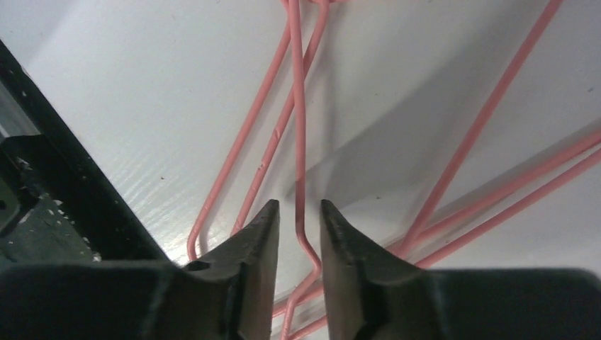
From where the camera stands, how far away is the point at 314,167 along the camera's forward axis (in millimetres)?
150

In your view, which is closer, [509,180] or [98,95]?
[509,180]

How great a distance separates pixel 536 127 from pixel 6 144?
0.958ft

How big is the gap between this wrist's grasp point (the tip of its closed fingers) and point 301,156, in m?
0.024

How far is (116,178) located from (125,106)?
0.043m

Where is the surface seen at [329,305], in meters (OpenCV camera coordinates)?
(0.009, 0.048, 0.109)

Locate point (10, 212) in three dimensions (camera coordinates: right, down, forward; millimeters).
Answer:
(-185, 27, 191)

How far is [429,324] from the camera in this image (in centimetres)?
3.4

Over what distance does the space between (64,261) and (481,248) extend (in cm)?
24.8

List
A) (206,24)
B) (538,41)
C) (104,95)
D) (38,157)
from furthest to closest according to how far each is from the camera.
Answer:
1. (38,157)
2. (104,95)
3. (206,24)
4. (538,41)

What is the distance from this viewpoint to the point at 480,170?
13.3 cm

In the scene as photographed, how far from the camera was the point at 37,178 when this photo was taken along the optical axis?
19.1cm

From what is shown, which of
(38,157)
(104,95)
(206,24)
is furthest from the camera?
(38,157)

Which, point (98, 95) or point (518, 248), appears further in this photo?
point (98, 95)

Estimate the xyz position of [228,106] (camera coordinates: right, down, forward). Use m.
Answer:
(-0.038, -0.032, 0.155)

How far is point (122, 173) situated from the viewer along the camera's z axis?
0.585 ft

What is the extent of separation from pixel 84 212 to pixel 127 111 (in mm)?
79

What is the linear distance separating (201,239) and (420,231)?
11.8 cm

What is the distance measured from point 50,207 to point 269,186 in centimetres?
14.9

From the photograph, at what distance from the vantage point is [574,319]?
0.099 ft

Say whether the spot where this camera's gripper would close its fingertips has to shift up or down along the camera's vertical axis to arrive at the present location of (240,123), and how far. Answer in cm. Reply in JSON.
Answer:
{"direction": "up", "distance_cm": 4.1}

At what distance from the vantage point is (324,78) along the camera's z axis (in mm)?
141

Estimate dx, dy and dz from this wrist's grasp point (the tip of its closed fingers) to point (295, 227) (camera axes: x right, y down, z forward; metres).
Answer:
(-0.003, 0.013, 0.009)

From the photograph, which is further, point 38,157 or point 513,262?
point 38,157

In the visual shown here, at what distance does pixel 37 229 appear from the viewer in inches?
7.84

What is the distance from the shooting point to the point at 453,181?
0.137 meters

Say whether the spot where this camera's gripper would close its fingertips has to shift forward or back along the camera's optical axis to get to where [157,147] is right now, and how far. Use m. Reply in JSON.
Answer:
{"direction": "forward", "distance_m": 0.020}
